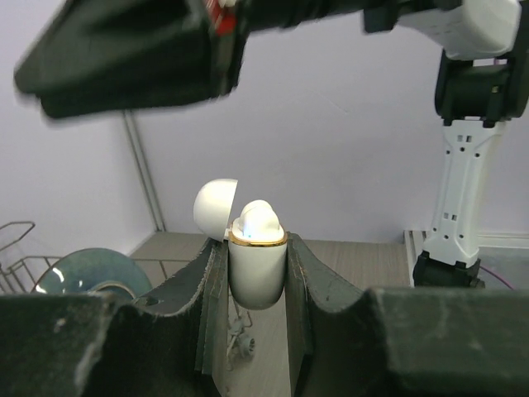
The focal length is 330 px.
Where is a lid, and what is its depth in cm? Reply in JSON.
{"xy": [213, 202], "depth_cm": 12.0}
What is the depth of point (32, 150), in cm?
66.7
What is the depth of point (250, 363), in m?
0.516
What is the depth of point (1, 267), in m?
0.612
